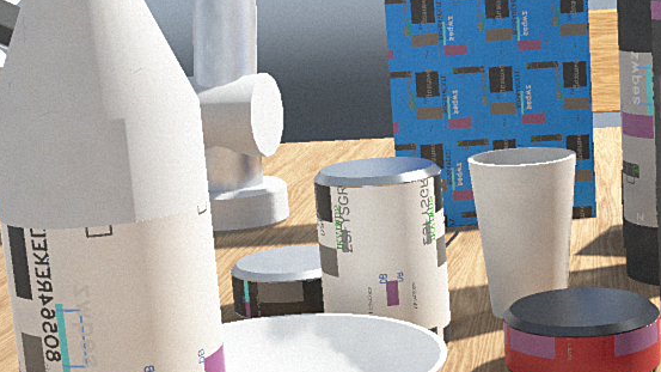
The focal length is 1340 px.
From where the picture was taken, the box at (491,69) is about 108.7 centimeters away.
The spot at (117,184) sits 45.9 centimeters from the camera.
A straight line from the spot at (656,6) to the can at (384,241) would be 20.4 centimeters long.
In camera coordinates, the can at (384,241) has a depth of 74.6 centimeters.
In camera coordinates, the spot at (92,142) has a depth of 45.5 centimeters.
